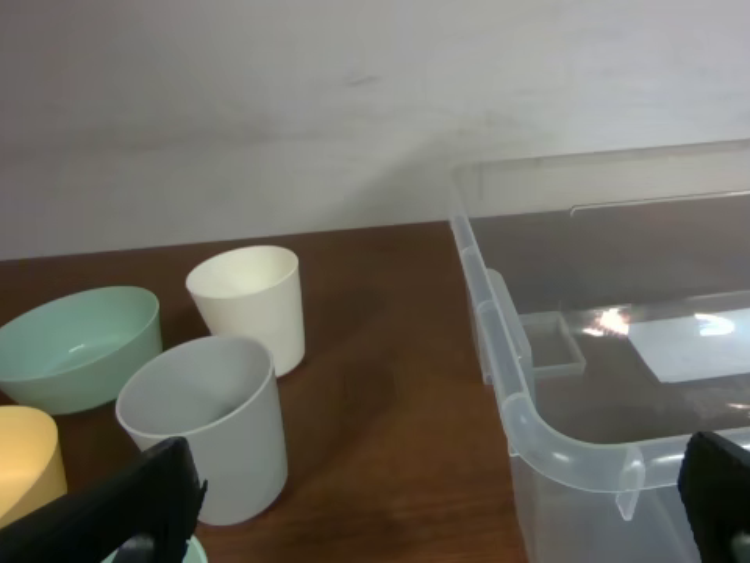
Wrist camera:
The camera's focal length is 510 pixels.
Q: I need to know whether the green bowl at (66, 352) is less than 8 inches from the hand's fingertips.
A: no
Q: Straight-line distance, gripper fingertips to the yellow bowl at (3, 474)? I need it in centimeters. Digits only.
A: 35.2
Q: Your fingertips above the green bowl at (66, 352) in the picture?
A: no
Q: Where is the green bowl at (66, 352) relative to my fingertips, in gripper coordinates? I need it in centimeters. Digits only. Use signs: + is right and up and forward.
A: -31.4, -16.2, 27.6
